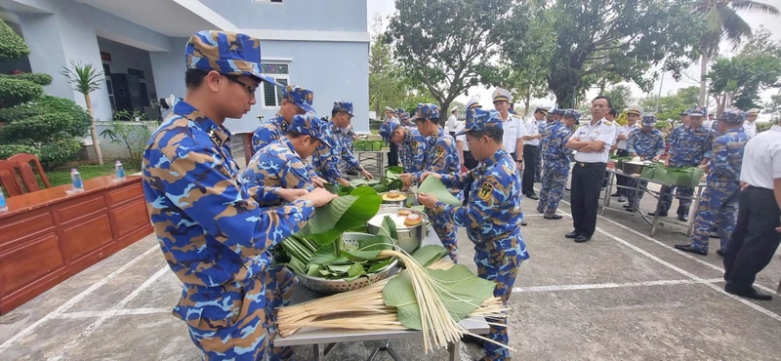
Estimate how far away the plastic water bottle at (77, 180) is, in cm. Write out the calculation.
Endpoints: (74, 167), (79, 191)
True size ≈ 30.2 cm
Size in the image = √((79 − 74)² + (191 − 167)²) = 25 px
Focal length ≈ 310 px
Depth = focal length × true size / size in the image = 310 × 30.2 / 25 = 374.5 cm
